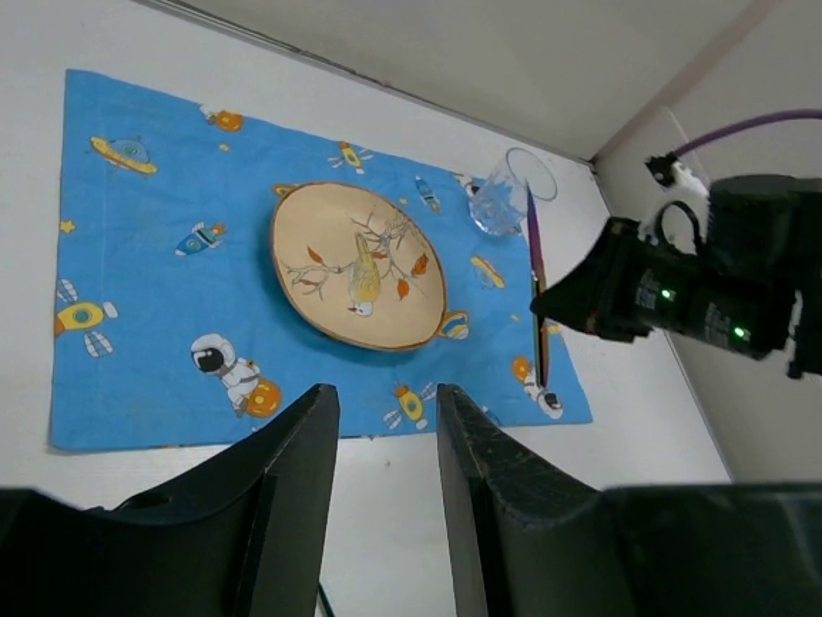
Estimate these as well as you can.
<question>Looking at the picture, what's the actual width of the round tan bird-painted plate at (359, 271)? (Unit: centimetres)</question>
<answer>19.3 cm</answer>
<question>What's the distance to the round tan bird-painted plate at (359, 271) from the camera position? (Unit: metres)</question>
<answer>0.567 m</answer>
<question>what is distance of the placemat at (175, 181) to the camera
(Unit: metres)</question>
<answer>0.507 m</answer>
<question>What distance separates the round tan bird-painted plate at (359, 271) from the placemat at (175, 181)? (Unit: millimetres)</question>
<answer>190 mm</answer>
